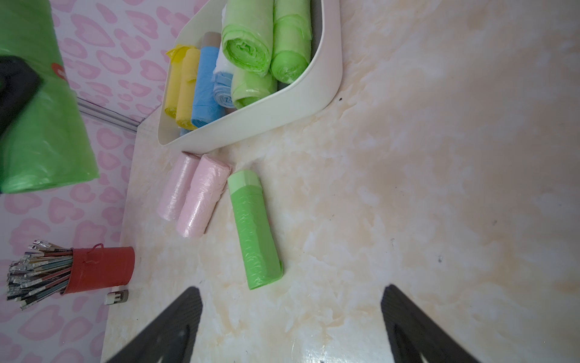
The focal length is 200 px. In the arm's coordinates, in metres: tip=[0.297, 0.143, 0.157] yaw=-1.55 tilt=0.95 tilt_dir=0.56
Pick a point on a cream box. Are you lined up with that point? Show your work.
Cream box: pixel (326, 78)
Where the gripper would land, going straight down: (372, 274)
Error right in the image ≈ -0.014 m
Error up in the image ≈ 0.194 m
Image right, in the arm's axes = (cos(yaw), sin(yaw)) = (cos(-1.55), sin(-1.55)) = (0.021, -1.000)
Image up, in the arm's axes = (-sin(yaw), cos(yaw)) = (1.000, 0.021)
Move = error right × image right + error up × image up = -0.014 × (0.021, -1.000) + 0.194 × (1.000, 0.021) = (0.194, 0.018) m
Target = tip + move = (0.297, 0.143) + (0.194, 0.018) = (0.491, 0.161) m
Distance to move = √(0.194² + 0.018²) = 0.195 m
Lined up (within 0.02 m)? 0.195 ≥ 0.02, so no
